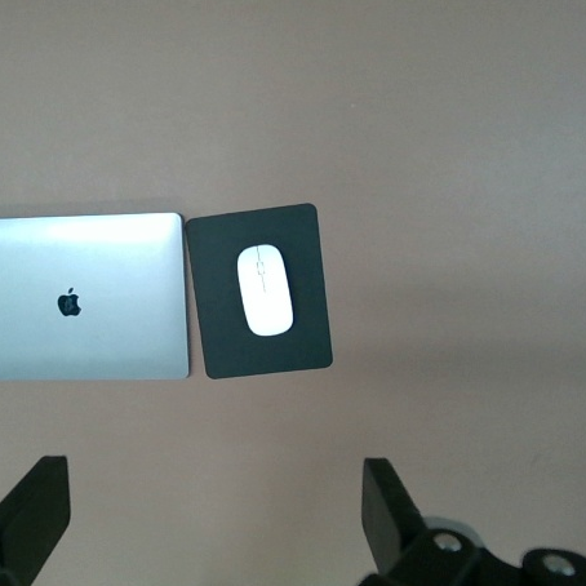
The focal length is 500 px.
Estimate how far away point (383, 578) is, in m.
0.087
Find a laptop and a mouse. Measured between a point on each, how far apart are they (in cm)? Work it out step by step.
Laptop: pixel (75, 296), depth ≈ 63.9 cm
Mouse: pixel (261, 269), depth ≈ 61.2 cm
Offset in the image plane ≈ 23.9 cm
Depth offset = 63.9 - 61.2 = 2.7 cm
Distance = sqrt(offset in the image plane^2 + depth offset^2) = sqrt(23.9^2 + 2.7^2) = 24.1 cm
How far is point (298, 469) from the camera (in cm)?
66.2
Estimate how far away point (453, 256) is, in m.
0.614
